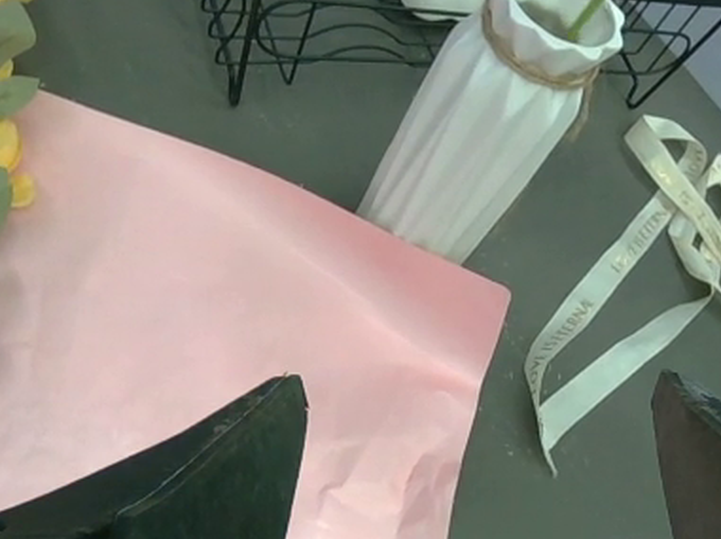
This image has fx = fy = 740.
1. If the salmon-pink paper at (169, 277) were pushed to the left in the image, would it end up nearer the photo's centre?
No.
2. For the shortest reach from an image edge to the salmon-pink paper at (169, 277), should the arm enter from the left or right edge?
Left.
